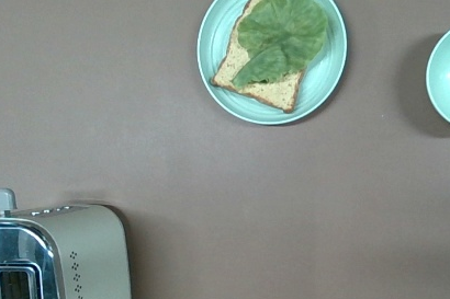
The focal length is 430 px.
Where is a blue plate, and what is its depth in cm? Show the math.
Location: (325, 70)
Opposite edges: (198, 47), (346, 47)
Span in the image = 346 - 198 = 148 px
Real span: about 19.8 cm
Depth = focal length * real span / span in the image = 430 * 19.8 / 148 = 57.5 cm
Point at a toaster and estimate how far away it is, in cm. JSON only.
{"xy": [52, 265], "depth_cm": 45.9}
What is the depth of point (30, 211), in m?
0.524
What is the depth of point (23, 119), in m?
0.637
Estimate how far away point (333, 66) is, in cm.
55.9
